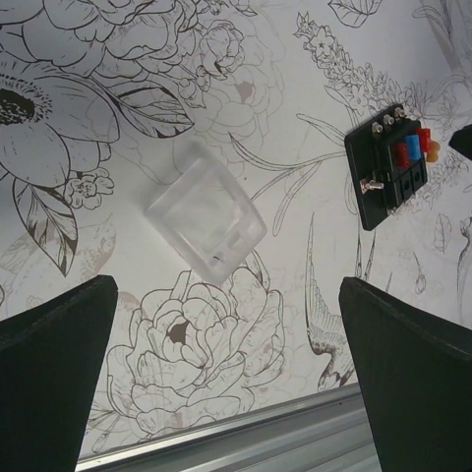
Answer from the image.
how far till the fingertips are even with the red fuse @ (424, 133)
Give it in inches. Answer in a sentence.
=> The forward offset of the red fuse @ (424, 133) from the gripper's fingertips along the approach axis is 7.0 inches.
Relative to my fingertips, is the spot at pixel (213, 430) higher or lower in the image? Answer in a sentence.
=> The spot at pixel (213, 430) is lower in the image.
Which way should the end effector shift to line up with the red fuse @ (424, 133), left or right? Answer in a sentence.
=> In the photo, the red fuse @ (424, 133) is found to the right of the gripper.
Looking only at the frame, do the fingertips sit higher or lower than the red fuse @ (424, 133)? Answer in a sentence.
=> In the frame, the fingertips appear lower than the red fuse @ (424, 133).
